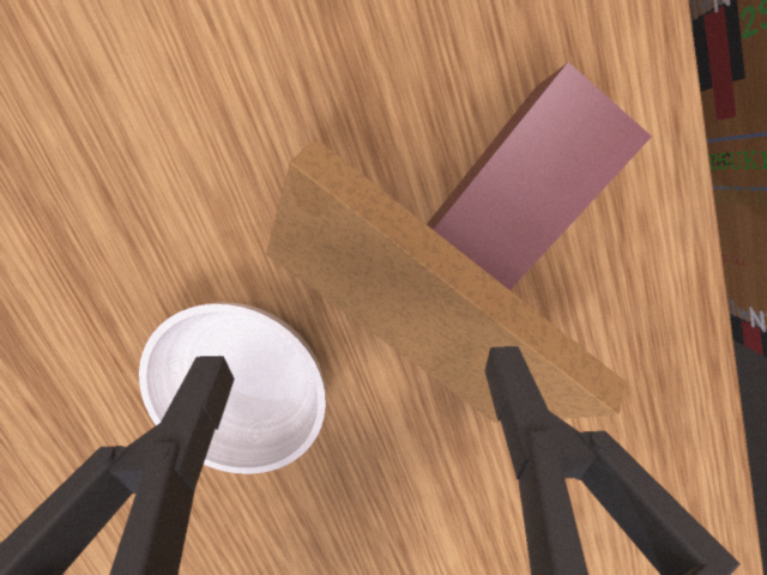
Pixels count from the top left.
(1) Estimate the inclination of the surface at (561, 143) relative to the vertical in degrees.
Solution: around 90°
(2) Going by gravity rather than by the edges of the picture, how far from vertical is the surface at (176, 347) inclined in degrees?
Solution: around 37°
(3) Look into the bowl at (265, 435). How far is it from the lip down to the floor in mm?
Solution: around 25 mm
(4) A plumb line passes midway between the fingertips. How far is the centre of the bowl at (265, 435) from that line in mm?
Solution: around 101 mm
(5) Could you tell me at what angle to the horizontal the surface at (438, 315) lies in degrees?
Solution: around 44°
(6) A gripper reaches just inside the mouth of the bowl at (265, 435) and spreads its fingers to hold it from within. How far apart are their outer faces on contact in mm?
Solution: around 101 mm
